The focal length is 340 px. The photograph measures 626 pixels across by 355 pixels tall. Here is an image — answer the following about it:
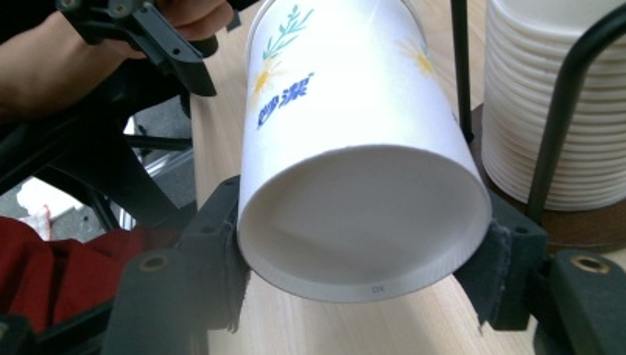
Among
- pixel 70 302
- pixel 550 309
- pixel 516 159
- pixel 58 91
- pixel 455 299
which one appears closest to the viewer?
pixel 550 309

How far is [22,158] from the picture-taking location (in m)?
0.406

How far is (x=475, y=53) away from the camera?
0.254 metres

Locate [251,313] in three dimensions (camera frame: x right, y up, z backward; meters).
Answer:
(-0.038, -0.084, -0.208)

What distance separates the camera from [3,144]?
0.415 metres

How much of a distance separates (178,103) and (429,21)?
1.548 m

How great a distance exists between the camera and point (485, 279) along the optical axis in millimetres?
79

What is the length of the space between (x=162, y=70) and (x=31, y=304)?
0.891ft

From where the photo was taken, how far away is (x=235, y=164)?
0.289 m

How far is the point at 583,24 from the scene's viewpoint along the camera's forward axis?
3.65 inches

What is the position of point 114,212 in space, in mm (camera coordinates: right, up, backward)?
(-819, -145, -1400)

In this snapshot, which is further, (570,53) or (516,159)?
(516,159)

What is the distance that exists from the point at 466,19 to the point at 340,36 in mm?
105

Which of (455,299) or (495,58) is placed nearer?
(495,58)

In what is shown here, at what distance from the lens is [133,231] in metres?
0.357

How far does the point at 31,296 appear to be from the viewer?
29.5 centimetres

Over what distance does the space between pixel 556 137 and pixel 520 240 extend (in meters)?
0.058
